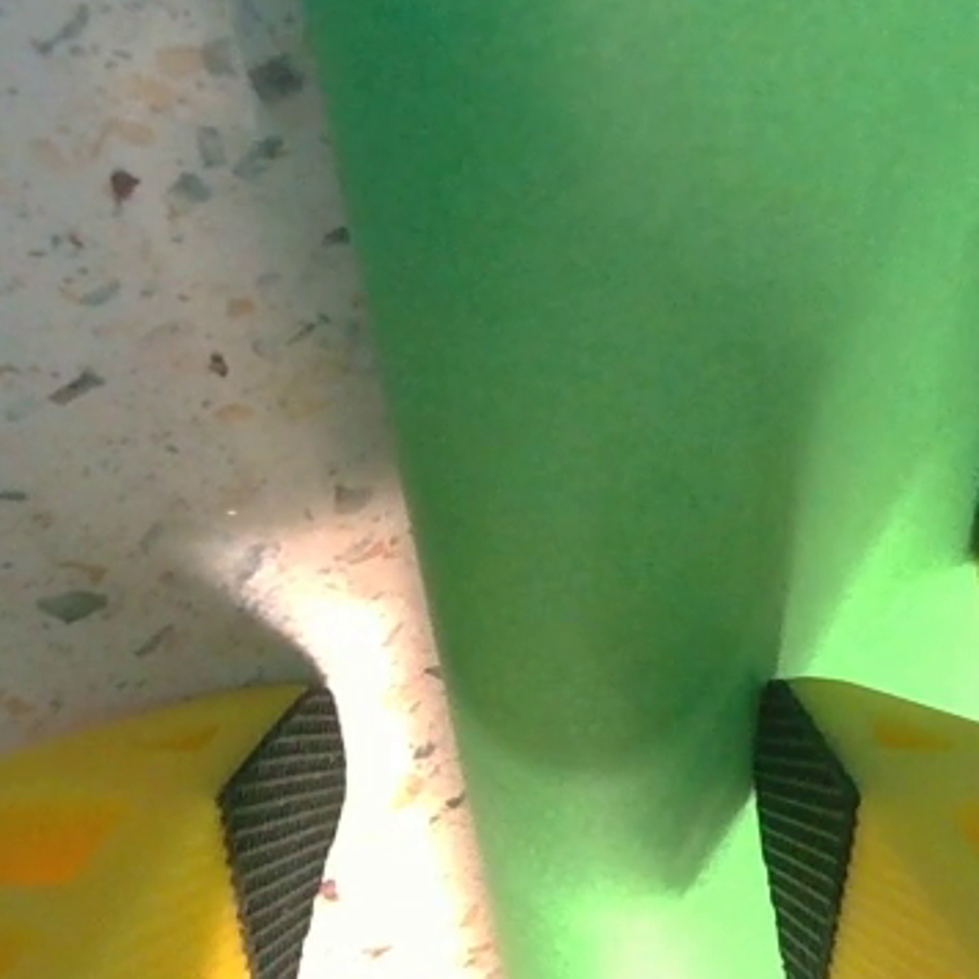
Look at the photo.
Q1. Estimate how far from the lens the thin bright green paper sheet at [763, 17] is.
Options: 77 mm | 37 mm
A1. 77 mm

Q2. In the wrist camera's image, what's the vertical gap between the thin bright green paper sheet and the gripper's pointing direction?
Options: down by 58 mm | up by 58 mm
A2. up by 58 mm

Q3. In which lateral direction, left or right, does the thin bright green paper sheet sit relative to the gripper?
Options: left | right
A3. right

